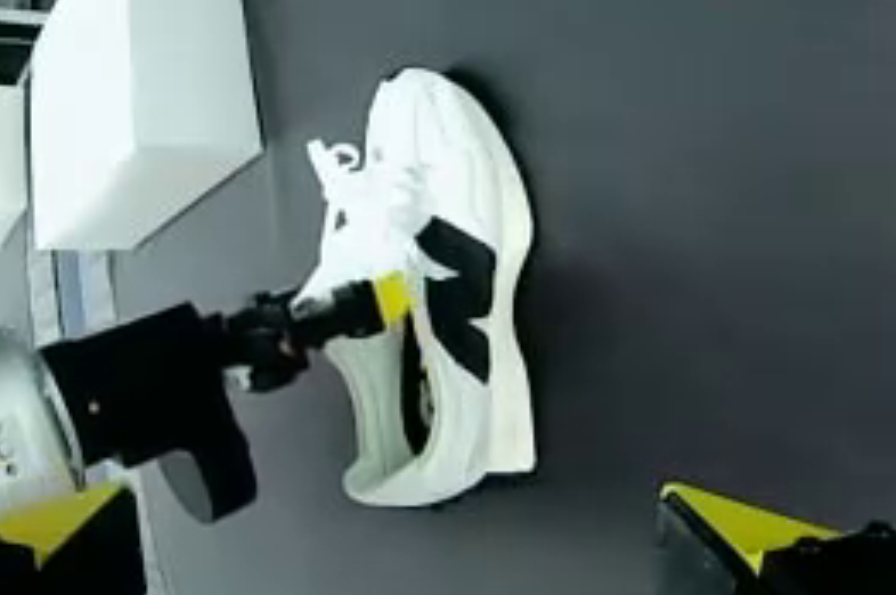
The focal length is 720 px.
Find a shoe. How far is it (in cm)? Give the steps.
Position in the image: (429, 128)
Edge pixels: (439, 501), (463, 91)
Apparent size = sqrt((463 - 439)^2 + (501 - 91)^2) = 411 px
True size: about 26.4 cm
Distance from the camera = focal length * true size / apparent size = 720 * 26.4 / 411 = 46.2 cm
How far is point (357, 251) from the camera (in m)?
0.436
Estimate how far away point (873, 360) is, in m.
0.300
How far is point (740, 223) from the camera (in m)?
0.357
